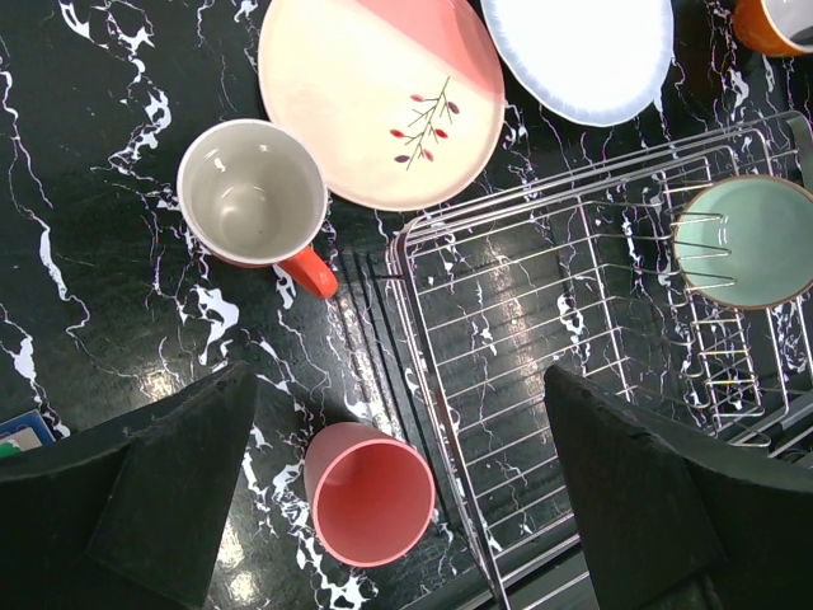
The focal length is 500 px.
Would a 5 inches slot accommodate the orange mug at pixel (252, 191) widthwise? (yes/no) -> yes
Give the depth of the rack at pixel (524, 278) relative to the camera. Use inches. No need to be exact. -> 18 inches
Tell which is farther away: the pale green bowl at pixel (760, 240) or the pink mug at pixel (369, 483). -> the pale green bowl
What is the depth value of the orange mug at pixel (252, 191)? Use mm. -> 366 millimetres
